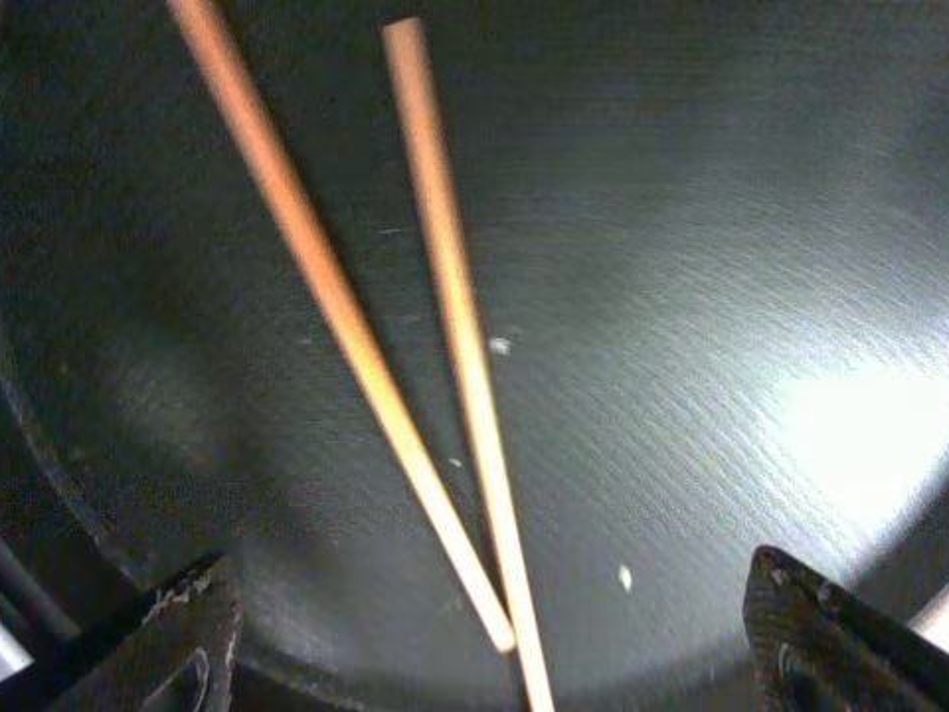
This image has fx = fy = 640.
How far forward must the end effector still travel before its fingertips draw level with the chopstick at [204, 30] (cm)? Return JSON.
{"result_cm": 10.5}
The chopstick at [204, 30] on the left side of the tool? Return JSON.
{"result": true}
